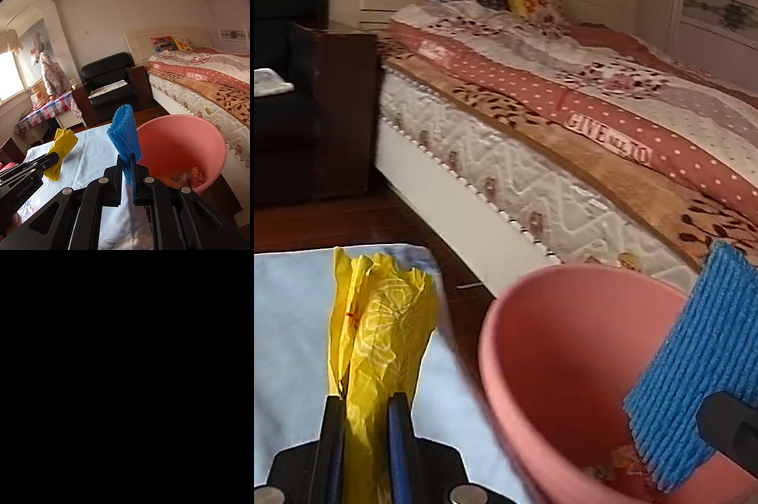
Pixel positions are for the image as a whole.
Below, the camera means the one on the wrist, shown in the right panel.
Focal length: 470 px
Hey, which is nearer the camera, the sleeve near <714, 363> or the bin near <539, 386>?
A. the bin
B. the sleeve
B.
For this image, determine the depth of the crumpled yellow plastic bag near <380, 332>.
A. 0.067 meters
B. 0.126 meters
B.
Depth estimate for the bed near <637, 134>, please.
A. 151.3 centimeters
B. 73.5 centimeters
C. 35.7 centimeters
B.
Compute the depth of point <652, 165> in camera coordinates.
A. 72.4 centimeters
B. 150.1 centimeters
A.
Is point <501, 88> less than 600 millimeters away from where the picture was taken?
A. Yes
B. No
B.
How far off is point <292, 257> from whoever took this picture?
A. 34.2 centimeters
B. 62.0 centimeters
A.
